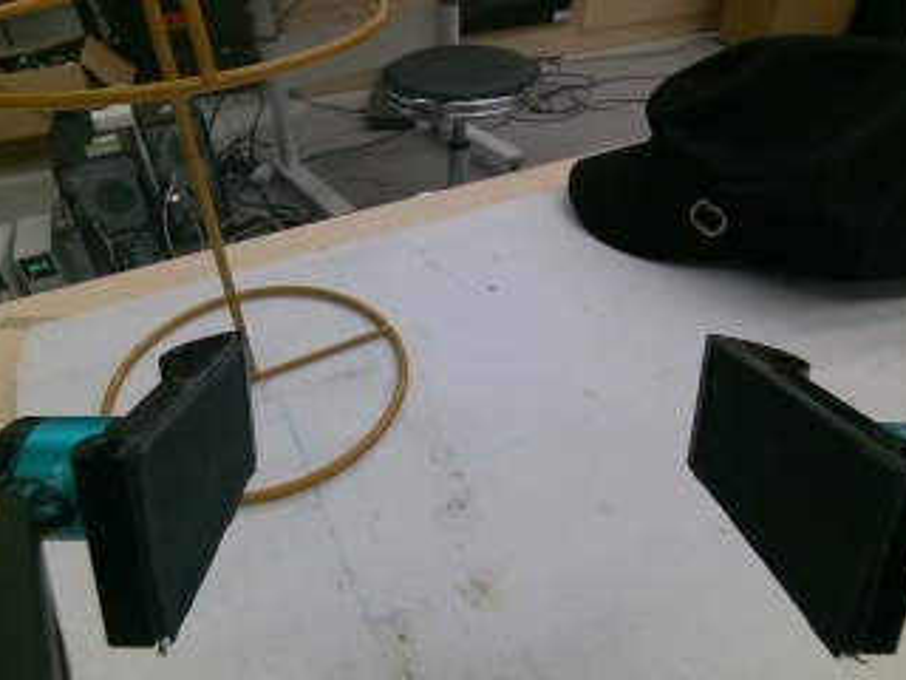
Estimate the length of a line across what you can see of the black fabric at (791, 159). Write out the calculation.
Physical span ≈ 14.4 cm
Edges: (791, 38), (791, 267)
Apparent span = 267 − 38 = 229 px
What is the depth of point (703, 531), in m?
0.251
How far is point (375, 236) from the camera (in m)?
0.441
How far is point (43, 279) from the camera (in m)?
1.445
